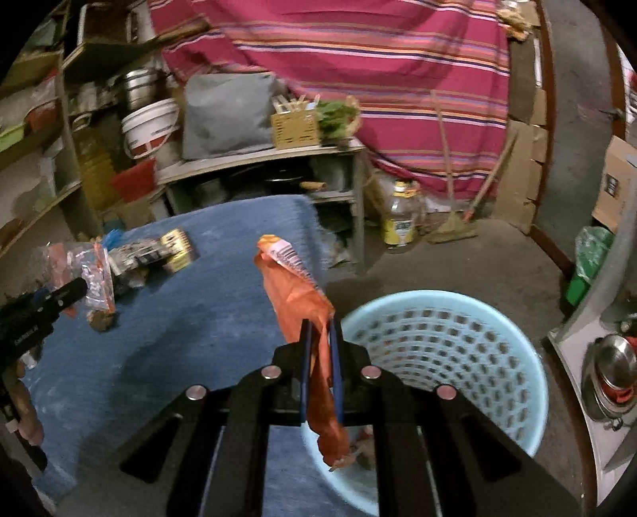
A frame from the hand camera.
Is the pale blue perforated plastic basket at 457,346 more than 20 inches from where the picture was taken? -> nope
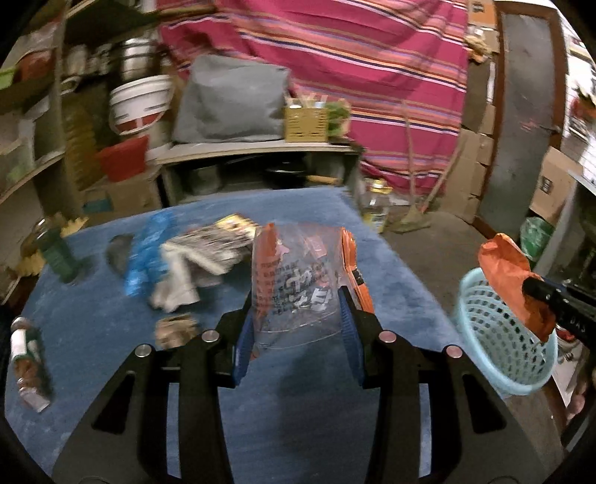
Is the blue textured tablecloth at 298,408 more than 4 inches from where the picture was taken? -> yep
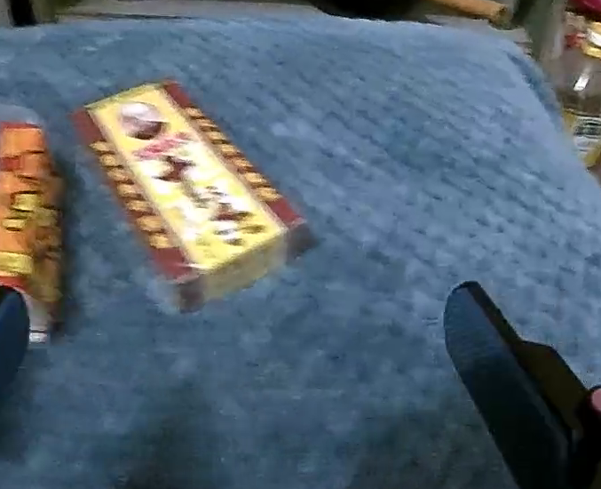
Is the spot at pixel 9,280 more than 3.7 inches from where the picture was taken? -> yep
